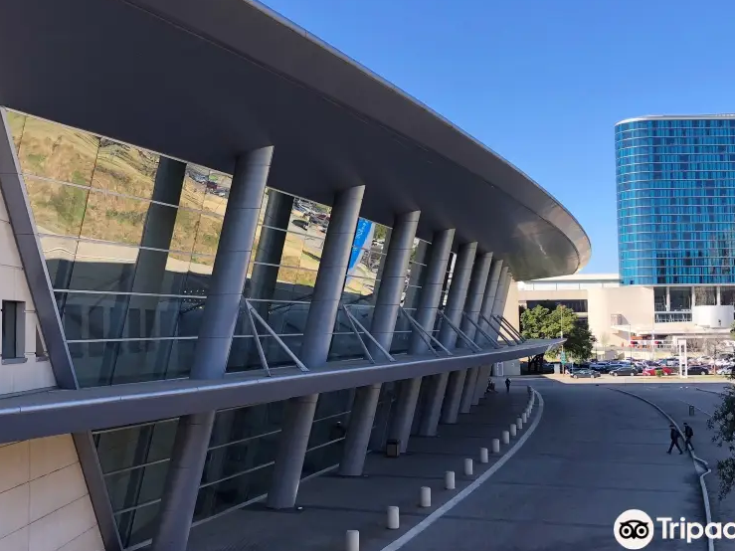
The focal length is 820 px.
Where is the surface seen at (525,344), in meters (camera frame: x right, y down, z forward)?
(8.45, 3.69, 43.75)

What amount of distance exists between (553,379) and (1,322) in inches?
2484

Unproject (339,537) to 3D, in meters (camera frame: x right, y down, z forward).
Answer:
(-0.59, 5.60, 17.60)

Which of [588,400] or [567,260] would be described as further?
[588,400]

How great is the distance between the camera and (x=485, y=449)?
27745 mm

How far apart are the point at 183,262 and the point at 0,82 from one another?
6796mm

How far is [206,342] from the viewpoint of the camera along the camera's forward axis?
15.8 m

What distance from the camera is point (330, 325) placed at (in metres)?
20.3

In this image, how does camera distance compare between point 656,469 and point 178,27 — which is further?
point 656,469

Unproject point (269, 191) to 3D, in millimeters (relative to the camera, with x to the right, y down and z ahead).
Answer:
(-2449, -2094, 20575)

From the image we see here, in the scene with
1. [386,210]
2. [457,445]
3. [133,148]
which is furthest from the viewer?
[457,445]

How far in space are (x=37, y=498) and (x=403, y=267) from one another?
13.7 meters

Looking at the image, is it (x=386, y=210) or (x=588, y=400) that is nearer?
(x=386, y=210)

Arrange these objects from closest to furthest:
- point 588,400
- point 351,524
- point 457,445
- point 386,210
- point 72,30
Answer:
point 72,30 → point 351,524 → point 386,210 → point 457,445 → point 588,400

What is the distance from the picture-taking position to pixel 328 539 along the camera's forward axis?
17.4 metres

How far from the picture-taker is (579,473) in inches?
1001

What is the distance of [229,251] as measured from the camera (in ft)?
52.7

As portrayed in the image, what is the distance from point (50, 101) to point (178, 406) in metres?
4.94

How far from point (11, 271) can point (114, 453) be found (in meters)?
4.71

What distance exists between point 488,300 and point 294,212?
23.2 meters

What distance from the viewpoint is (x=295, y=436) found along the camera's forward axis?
66.2 feet

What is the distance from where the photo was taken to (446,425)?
3813 centimetres

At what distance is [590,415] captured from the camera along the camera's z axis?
42.3 meters
